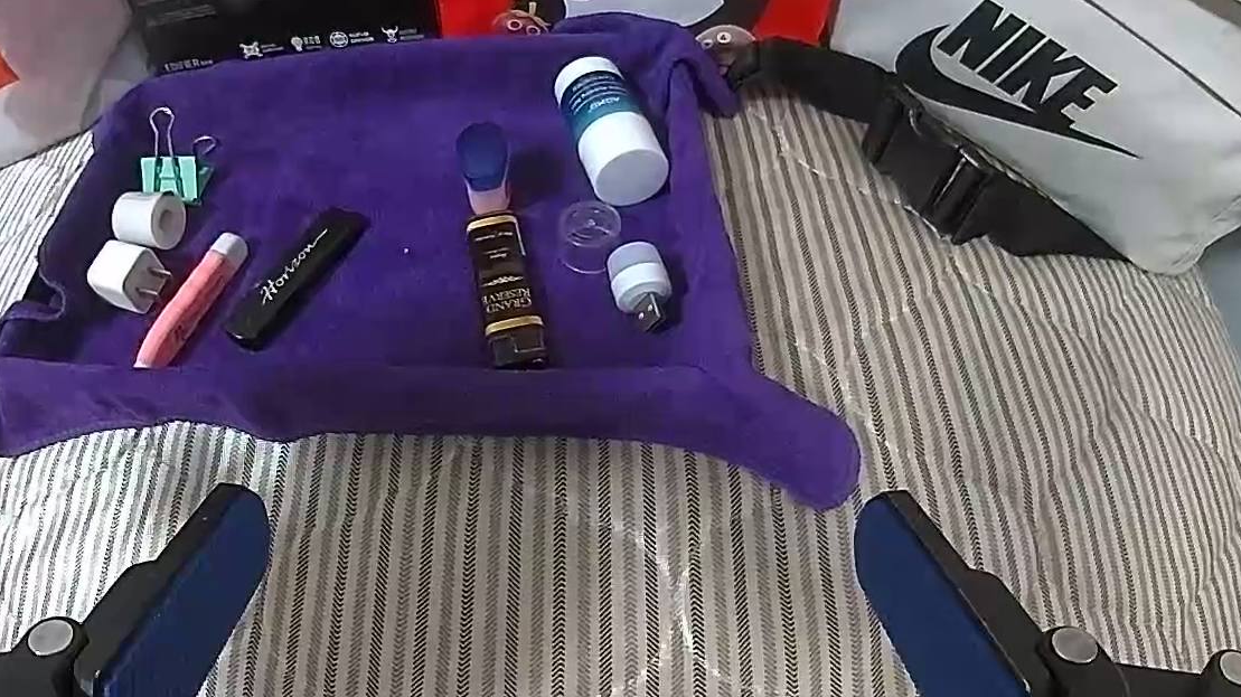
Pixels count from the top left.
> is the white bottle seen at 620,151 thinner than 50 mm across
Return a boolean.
True
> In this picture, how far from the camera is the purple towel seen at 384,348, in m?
Roughly 0.279 m
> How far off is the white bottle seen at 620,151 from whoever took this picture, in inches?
Roughly 11.5 in
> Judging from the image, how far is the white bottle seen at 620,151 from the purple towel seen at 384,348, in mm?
Roughly 131 mm
